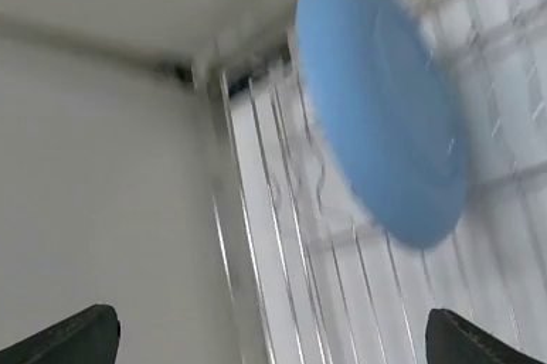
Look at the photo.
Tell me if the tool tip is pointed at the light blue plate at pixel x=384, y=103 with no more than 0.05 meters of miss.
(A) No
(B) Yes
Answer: (A) No
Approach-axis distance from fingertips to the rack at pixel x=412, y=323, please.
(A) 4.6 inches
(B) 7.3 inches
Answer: (B) 7.3 inches
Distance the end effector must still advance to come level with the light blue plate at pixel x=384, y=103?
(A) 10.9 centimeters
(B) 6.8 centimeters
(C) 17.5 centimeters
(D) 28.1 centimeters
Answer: (C) 17.5 centimeters
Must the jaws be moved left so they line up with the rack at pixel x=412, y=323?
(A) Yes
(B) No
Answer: (B) No
